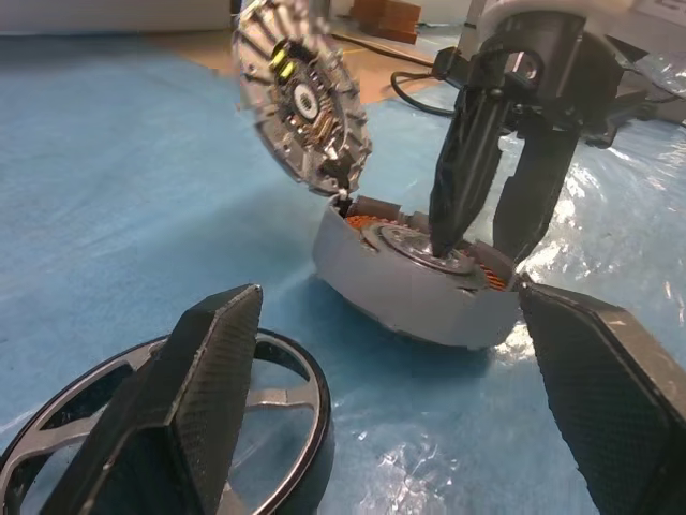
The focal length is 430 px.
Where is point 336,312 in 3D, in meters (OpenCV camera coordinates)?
(-0.003, 0.024, 0.193)

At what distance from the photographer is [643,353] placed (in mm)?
68

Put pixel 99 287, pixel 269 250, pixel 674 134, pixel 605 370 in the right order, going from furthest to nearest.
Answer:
pixel 674 134 > pixel 269 250 > pixel 99 287 > pixel 605 370

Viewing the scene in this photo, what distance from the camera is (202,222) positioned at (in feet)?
0.766

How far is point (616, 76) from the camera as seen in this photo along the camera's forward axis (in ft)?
0.532

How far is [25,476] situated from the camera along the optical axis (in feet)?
0.366

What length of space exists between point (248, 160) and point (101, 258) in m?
0.139

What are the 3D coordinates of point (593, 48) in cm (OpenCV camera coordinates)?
(9.5, -8.1, 15.7)

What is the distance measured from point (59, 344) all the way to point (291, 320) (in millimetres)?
88

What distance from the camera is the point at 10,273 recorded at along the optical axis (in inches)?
7.04

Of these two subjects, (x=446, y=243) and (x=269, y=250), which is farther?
(x=269, y=250)

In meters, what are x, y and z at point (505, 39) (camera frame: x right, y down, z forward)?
(0.063, -0.086, 0.161)

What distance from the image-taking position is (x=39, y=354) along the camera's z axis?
0.493 feet

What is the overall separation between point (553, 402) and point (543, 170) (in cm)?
14.4

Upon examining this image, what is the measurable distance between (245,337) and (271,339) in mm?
50

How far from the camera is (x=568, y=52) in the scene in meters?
0.153

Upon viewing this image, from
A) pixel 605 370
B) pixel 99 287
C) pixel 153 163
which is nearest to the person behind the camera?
pixel 605 370

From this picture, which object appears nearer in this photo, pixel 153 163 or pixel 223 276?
pixel 223 276

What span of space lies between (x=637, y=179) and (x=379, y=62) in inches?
16.14

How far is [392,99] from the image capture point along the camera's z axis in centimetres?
51.0

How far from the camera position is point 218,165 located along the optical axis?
290 mm

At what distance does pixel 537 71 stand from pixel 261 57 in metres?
0.112

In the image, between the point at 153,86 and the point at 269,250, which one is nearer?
the point at 269,250
